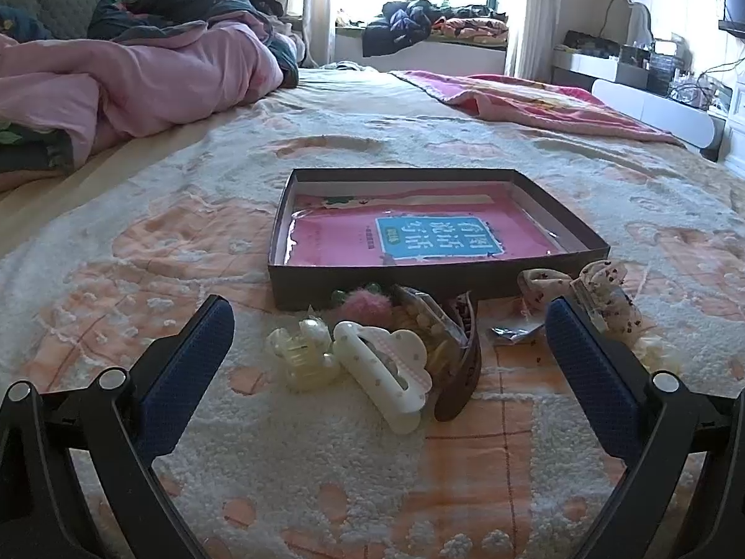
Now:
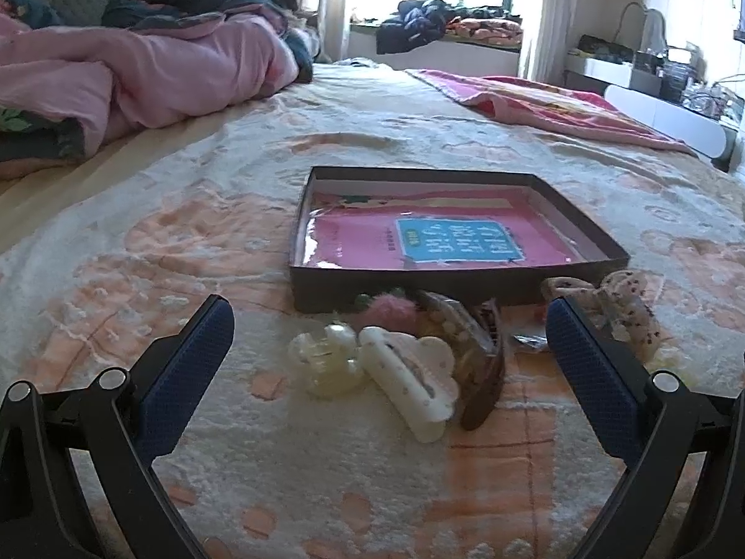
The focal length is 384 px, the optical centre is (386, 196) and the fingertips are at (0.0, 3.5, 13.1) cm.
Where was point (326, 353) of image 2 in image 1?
[301, 347]
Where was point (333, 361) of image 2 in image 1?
[309, 355]
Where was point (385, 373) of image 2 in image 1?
[359, 366]
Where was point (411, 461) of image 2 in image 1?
[388, 452]
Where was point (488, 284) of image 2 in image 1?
[465, 278]
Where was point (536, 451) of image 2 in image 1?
[513, 441]
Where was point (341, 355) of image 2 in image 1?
[317, 349]
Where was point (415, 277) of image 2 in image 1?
[392, 273]
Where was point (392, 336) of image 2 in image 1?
[366, 330]
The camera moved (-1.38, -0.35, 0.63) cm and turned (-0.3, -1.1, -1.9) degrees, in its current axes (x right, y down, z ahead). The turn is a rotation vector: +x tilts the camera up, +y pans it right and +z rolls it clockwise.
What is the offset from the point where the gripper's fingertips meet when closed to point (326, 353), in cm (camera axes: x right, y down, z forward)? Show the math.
In image 1: (301, 347)
Lens distortion: too large to triangulate
Depth ≈ 19.8 cm
Right of the camera ≈ -3.3 cm
Down from the camera ≈ 8.7 cm
From the fingertips = (right, down, depth) - fingertips = (-3.3, 8.7, 19.8) - (0.0, 3.5, 13.1) = (-3.3, 5.2, 6.7) cm
Between the fingers? no
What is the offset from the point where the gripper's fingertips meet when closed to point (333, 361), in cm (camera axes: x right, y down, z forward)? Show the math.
In image 1: (309, 355)
Lens distortion: too large to triangulate
Depth ≈ 19.8 cm
Right of the camera ≈ -2.9 cm
Down from the camera ≈ 9.2 cm
From the fingertips = (right, down, depth) - fingertips = (-2.9, 9.2, 19.8) - (0.0, 3.5, 13.1) = (-2.9, 5.7, 6.7) cm
Between the fingers? no
